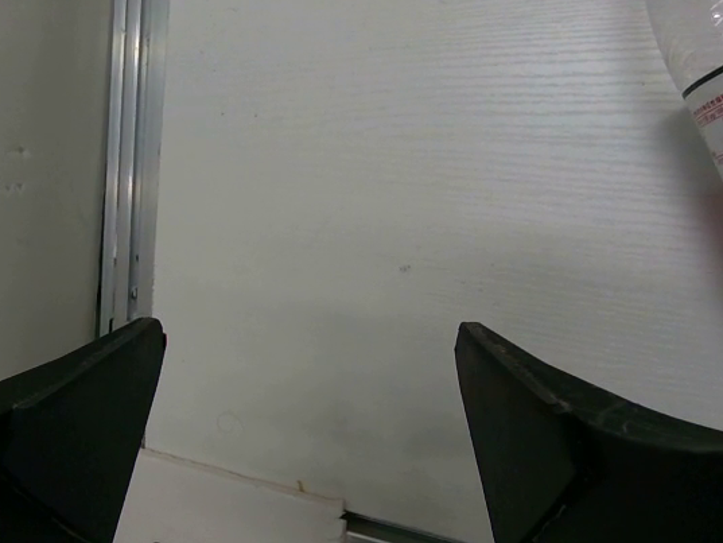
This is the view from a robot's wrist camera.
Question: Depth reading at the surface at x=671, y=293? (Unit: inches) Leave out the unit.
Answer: 9.2

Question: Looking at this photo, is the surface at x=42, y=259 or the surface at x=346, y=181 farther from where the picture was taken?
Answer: surface at x=42, y=259

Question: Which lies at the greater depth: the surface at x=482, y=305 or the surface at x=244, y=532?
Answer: surface at x=244, y=532

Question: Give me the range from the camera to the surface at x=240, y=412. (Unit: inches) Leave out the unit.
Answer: 11.9

